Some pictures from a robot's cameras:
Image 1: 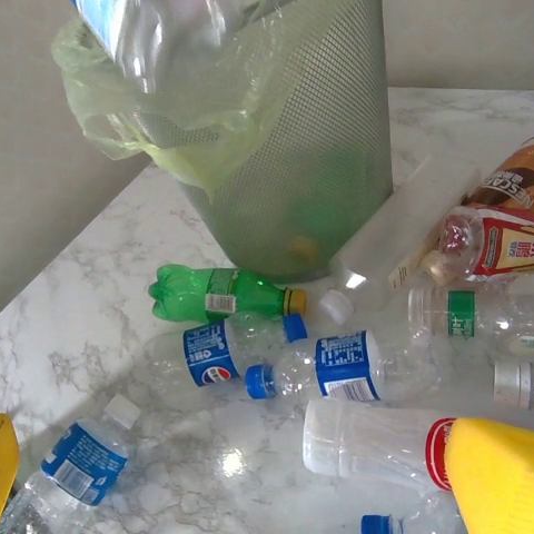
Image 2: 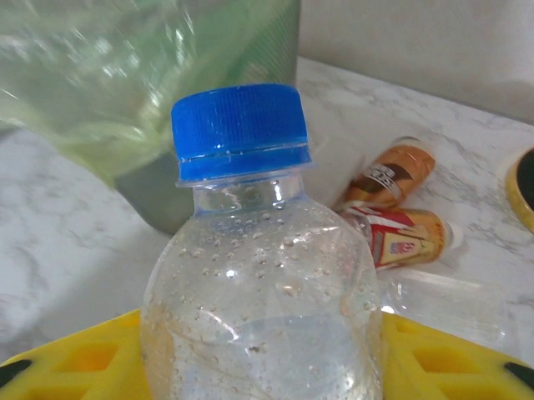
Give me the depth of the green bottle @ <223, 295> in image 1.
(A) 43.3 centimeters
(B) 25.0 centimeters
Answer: A
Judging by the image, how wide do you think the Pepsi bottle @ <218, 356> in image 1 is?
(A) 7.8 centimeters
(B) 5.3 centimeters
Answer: B
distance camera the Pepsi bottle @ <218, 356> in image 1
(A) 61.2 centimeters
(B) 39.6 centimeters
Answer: B
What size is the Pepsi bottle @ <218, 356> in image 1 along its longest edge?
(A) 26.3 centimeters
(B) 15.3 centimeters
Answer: B
